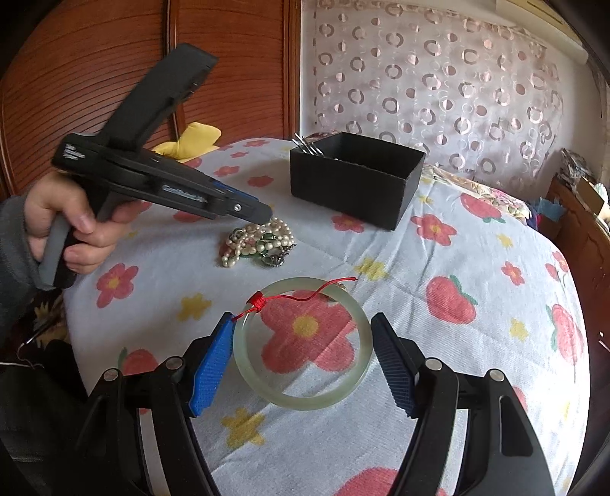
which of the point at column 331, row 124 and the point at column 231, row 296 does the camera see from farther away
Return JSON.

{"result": "point at column 331, row 124"}

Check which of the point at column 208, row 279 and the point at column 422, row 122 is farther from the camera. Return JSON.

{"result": "point at column 422, row 122"}

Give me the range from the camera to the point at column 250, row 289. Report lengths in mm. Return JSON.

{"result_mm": 169}

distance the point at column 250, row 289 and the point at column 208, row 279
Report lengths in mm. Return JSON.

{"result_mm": 37}

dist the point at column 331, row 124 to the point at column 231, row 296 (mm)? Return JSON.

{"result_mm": 2288}

